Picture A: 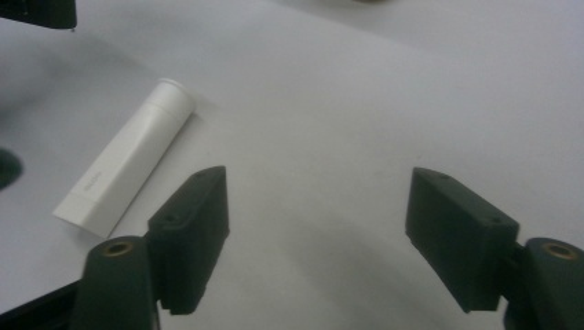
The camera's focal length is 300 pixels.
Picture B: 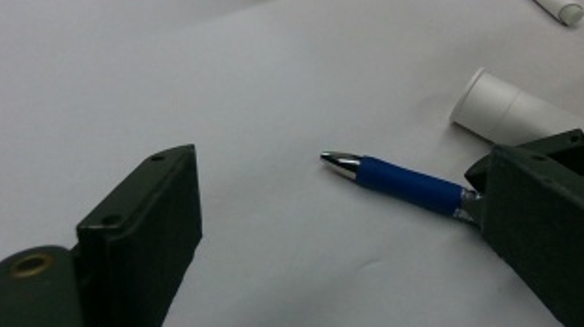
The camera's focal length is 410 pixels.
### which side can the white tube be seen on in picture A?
left

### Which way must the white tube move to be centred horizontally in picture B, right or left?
left

